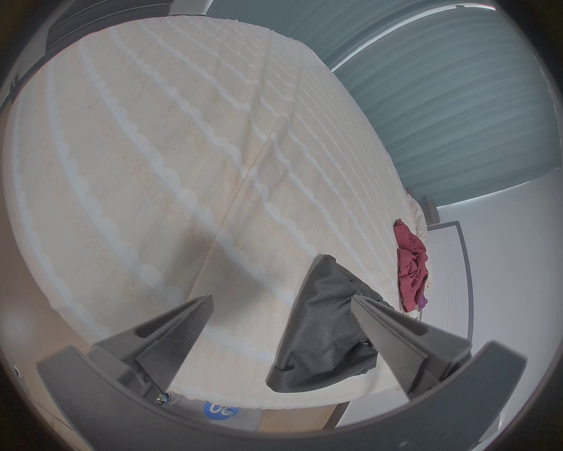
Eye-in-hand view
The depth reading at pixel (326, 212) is 268 mm.
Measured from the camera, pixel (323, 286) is 192 mm away.
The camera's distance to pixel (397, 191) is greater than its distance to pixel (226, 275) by 683 mm.
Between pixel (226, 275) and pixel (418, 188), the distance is 2066 mm.
